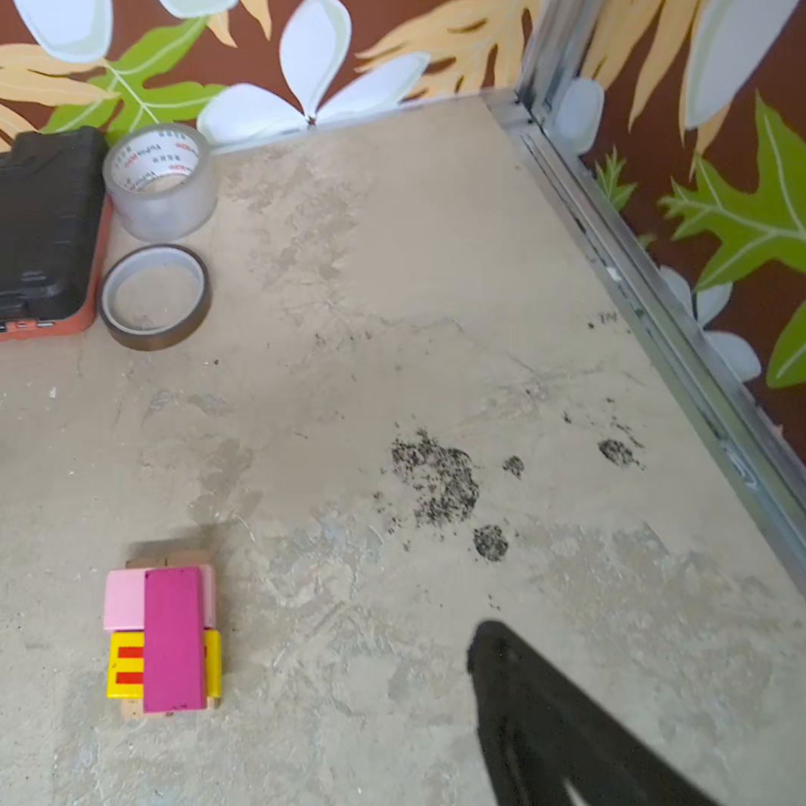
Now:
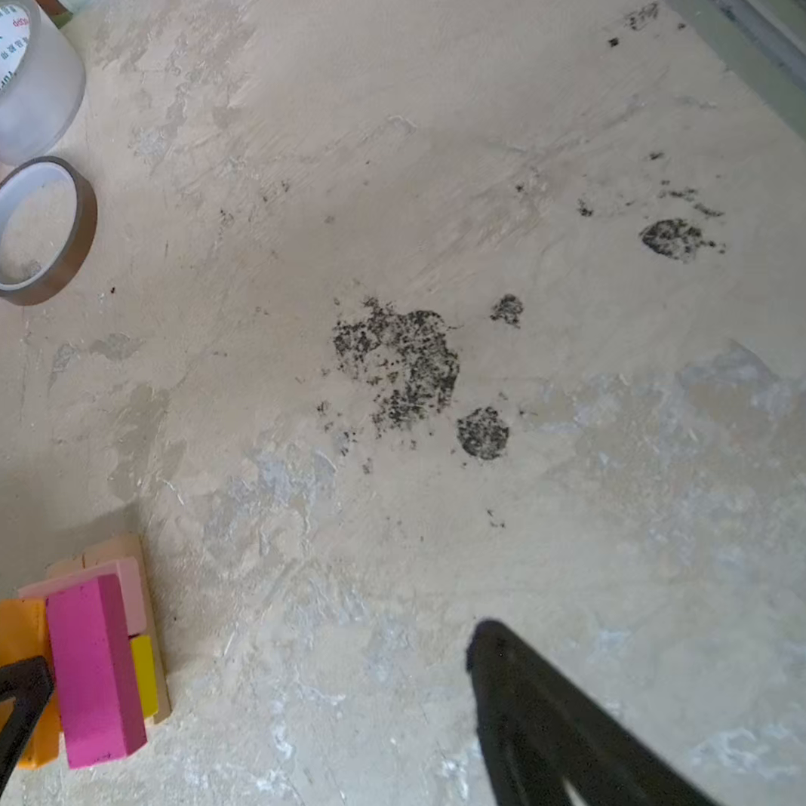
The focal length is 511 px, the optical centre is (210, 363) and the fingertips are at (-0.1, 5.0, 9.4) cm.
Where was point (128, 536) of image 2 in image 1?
[206, 552]
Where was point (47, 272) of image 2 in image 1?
[168, 331]
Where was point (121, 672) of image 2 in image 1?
[201, 653]
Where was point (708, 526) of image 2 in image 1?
[625, 634]
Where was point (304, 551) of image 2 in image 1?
[351, 597]
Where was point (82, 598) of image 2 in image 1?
[179, 581]
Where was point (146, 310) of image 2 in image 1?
[243, 385]
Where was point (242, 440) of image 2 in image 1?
[311, 503]
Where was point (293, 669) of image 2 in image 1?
[331, 685]
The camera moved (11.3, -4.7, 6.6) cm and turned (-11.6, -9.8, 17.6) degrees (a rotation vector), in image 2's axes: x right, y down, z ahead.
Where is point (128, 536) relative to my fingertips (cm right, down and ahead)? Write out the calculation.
In image 1: (206, 552)
Lens distortion: small
Without the rotation = (206, 552) rotated by (11.6, 9.8, -17.6) degrees = (332, 425)
Shift in x = 332 − 128 = 204 px
Pixels from centre = 332 − 210 = 122 px
Depth = (focal length × move right − pixels from centre × move ahead) ÷ shift = (511 × 11.3 − 122 × 6.6) ÷ 204 = (5774.3 − 805.2) ÷ 204 = 4969.1 ÷ 204 = 24.4 cm
Right of the camera ≈ -3.9 cm
Down from the camera ≈ 7.7 cm
Offset = (right, down, depth) − fingertips = (-3.9, 7.7, 24.4) − (-0.1, 5.0, 9.4) = (-3.8, 2.7, 15.0) cm
Between the fingers? no
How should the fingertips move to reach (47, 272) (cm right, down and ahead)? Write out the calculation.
In image 1: (168, 331)
Lens distortion: small
Without the rotation = (168, 331) rotated by (11.6, 9.8, -17.6) degrees = (230, 227)
Shift in x = 230 − 47 = 183 px
Pixels from centre = 230 − 210 = 20 px
Depth = (focal length × move right − pixels from centre × move ahead) ÷ shift = (511 × 11.3 − 20 × 6.6) ÷ 183 = (5774.3 − 132) ÷ 183 = 5642.3 ÷ 183 = 30.8 cm
Right of the camera ≈ -9.8 cm
Down from the camera ≈ -5.1 cm
Offset = (right, down, depth) − fingertips = (-9.8, -5.1, 30.8) − (-0.1, 5.0, 9.4) = (-9.7, -10.1, 21.4) cm
Between the fingers? no
